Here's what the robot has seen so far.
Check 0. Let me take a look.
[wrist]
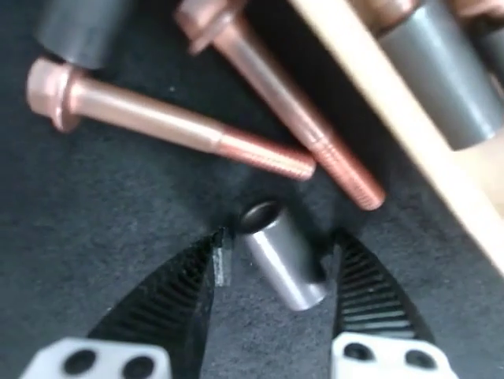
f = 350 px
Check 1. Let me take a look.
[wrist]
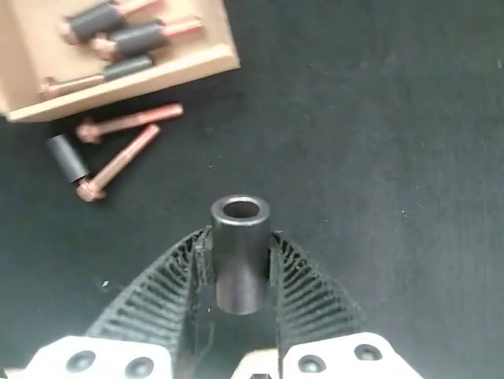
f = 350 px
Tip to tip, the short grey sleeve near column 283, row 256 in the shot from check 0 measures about 4 centimeters.
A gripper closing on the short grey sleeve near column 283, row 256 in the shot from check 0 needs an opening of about 2 centimeters.
